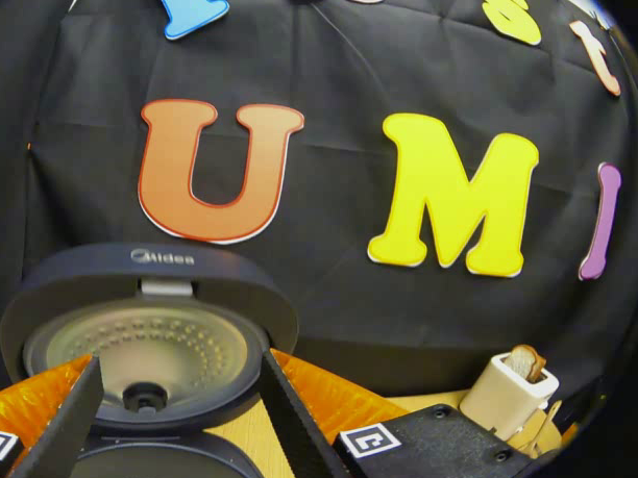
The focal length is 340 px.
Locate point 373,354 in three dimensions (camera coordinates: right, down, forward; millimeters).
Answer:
(120, 242, 594)

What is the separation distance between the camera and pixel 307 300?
22.38 inches

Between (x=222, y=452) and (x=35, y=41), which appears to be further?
(x=35, y=41)

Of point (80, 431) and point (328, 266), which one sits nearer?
point (80, 431)

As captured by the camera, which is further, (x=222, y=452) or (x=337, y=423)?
(x=222, y=452)

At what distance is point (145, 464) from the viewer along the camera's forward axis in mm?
211

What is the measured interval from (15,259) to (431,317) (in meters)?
0.853

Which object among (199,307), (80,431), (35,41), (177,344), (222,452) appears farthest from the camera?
(35,41)

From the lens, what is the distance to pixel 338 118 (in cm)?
55.8

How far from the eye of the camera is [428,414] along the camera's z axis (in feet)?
0.285

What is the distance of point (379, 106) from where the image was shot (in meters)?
0.547

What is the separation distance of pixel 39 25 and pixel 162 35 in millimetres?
321

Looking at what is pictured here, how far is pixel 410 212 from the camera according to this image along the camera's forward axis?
56.4 centimetres

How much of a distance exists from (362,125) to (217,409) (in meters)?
0.524

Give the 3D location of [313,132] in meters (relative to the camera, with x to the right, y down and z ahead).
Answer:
(0.000, -0.209, 0.560)

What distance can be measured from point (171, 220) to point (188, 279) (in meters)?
0.426

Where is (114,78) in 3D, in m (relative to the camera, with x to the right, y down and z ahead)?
(-0.388, -0.383, 0.504)

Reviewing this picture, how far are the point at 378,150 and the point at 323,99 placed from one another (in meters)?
0.143

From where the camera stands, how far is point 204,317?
187 millimetres

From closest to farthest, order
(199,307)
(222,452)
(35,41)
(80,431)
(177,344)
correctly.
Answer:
(80,431), (199,307), (177,344), (222,452), (35,41)

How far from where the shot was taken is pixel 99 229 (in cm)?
51.2

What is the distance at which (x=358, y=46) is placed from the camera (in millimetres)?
538

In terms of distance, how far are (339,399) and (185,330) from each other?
4.95 inches
